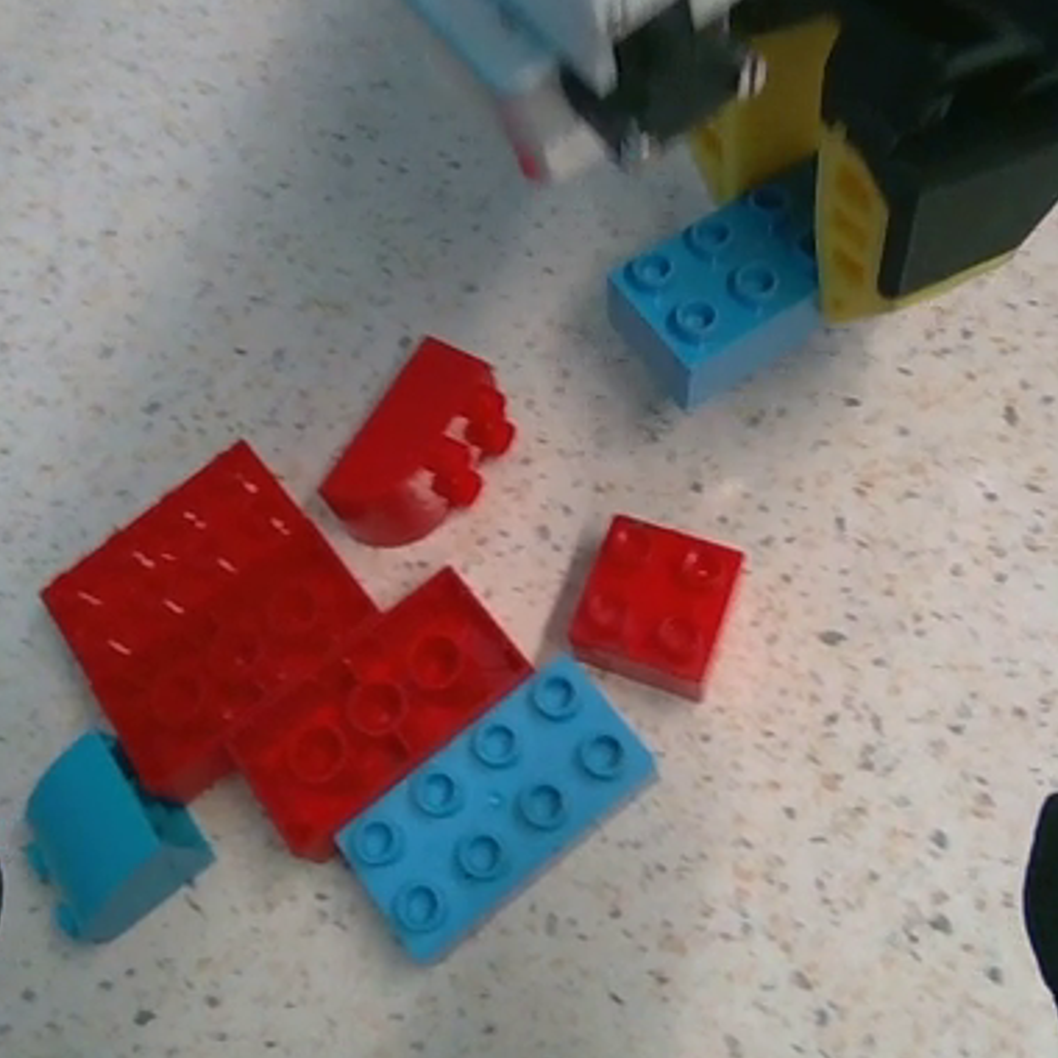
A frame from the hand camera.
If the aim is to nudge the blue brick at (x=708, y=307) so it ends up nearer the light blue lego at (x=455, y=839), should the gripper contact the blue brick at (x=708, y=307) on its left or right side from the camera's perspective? right
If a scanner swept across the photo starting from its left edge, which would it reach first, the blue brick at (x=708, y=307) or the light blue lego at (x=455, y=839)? the light blue lego
